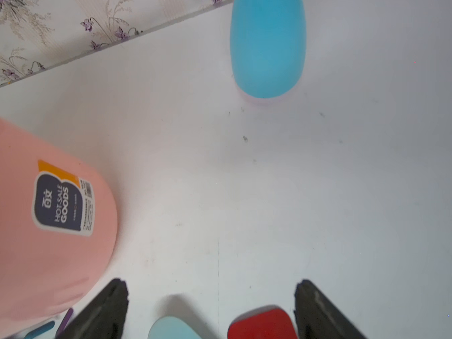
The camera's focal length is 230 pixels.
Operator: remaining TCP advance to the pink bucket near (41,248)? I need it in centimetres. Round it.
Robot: I'd say 6 centimetres.
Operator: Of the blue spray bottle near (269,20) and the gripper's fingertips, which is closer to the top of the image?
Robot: The blue spray bottle near (269,20) is closer to the top edge than the gripper's fingertips.
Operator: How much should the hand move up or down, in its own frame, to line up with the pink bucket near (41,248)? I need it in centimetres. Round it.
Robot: It's 4 centimetres down in the gripper's frame.
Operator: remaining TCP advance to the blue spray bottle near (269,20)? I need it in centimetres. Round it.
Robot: I'd say 17 centimetres.
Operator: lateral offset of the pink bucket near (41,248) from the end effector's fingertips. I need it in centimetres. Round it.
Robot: 12 centimetres left.
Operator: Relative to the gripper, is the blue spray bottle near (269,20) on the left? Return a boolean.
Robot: False
